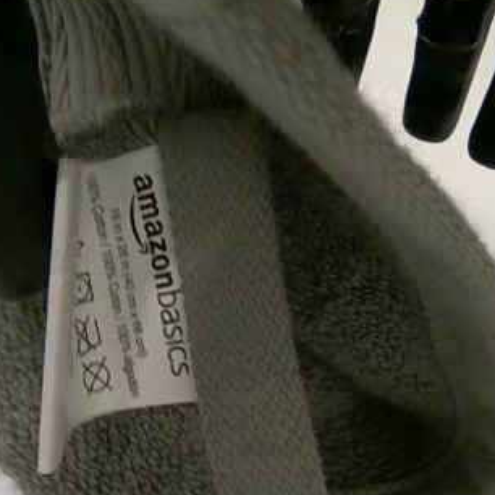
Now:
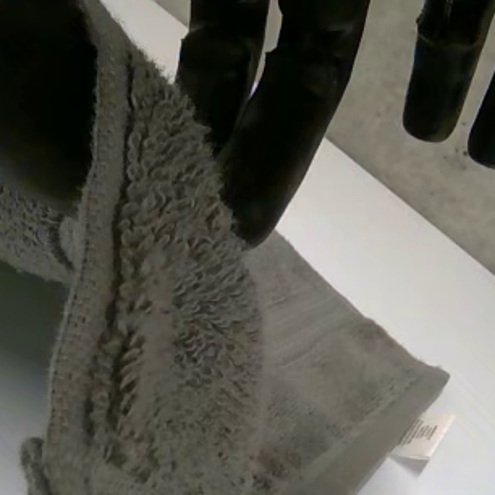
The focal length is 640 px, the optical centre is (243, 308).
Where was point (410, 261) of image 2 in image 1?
out of view
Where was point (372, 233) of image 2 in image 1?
out of view
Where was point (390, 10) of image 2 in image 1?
out of view
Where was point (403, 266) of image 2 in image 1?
out of view
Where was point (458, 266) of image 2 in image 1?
out of view
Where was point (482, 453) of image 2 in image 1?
out of view
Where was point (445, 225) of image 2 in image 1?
out of view
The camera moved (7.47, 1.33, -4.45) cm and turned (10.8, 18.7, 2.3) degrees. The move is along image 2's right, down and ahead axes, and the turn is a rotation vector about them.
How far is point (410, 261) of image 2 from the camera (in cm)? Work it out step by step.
Same point in image 1: out of view, so can't triangulate
Estimated depth ≈ 58.4 cm
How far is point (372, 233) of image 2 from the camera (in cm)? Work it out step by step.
Same point in image 1: out of view, so can't triangulate
Estimated depth ≈ 59.0 cm
